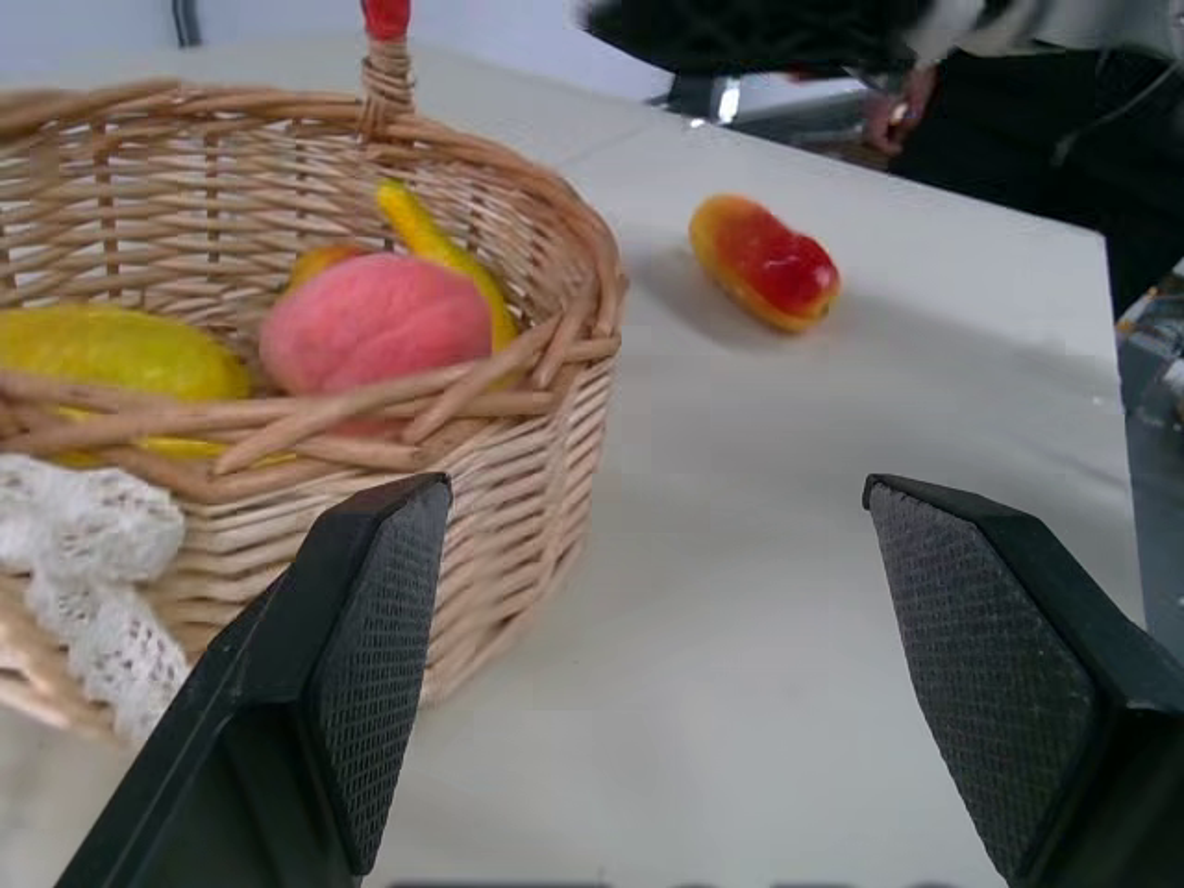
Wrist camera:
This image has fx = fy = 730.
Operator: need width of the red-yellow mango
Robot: 1.8 inches
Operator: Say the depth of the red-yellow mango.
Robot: 14.7 inches
